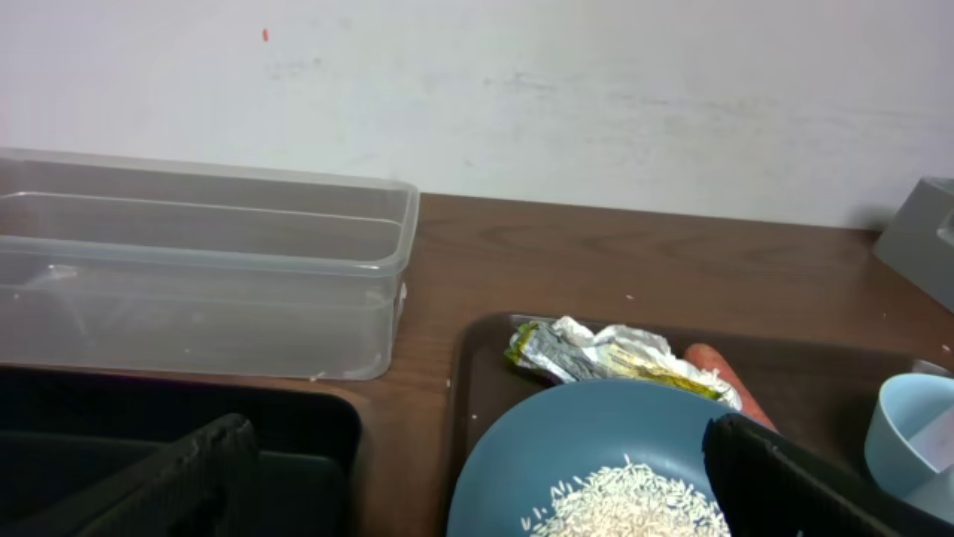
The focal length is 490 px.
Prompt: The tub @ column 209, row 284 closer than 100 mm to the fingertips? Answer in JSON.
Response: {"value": false}

